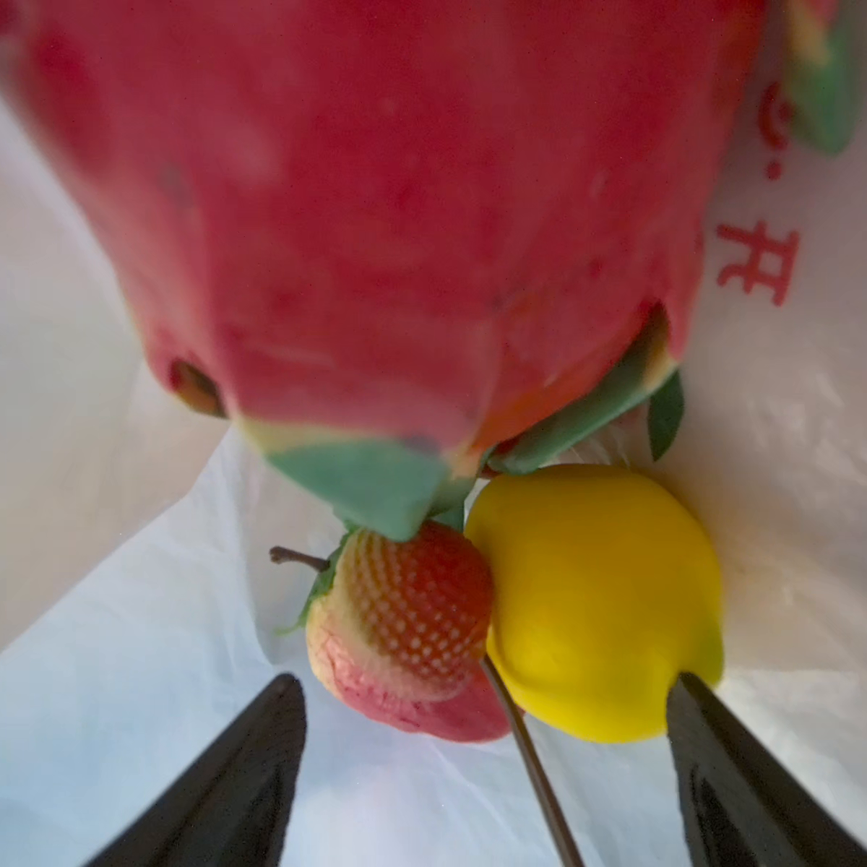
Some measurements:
### To move the view from the paler red fruit at (399, 621) over to the lemon, should the camera pan left or right?
right

### If the photo were rotated 180 degrees, would the lemon be to the right or left of the paler red fruit at (399, 621)?
left

